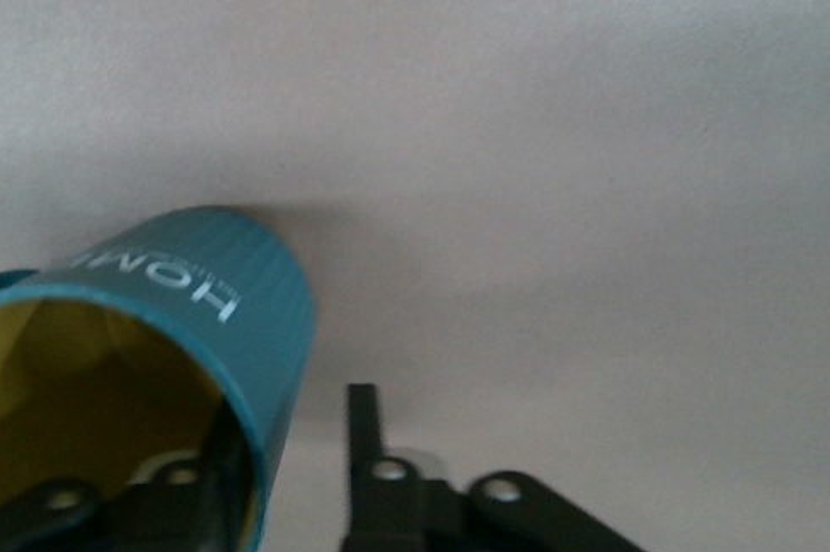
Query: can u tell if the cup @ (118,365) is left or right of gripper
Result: Hmm, left.
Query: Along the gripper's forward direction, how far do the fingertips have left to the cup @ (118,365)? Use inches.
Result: 2.0 inches ahead.
